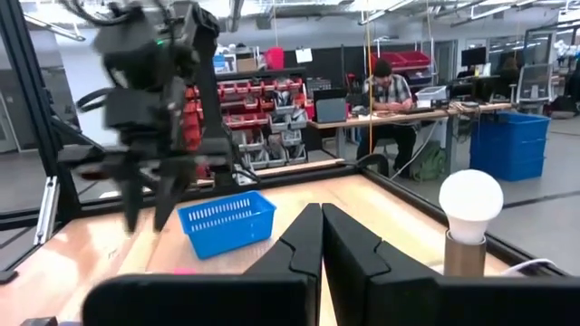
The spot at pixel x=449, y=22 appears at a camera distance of 165.8 inches.
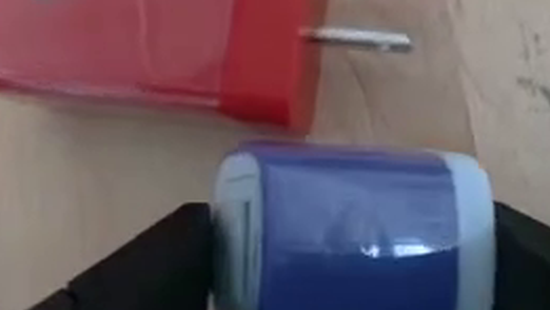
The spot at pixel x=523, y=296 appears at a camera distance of 3.5 inches.
